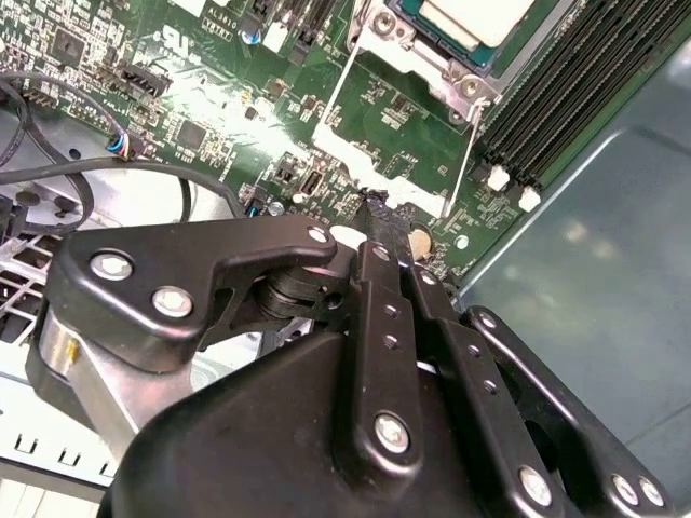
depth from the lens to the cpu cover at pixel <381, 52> approximately 174 mm
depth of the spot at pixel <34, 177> approximately 189 mm
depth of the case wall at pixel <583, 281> approximately 175 mm
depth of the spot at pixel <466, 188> approximately 217 mm
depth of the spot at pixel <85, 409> approximately 71 mm
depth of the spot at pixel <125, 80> approximately 176 mm
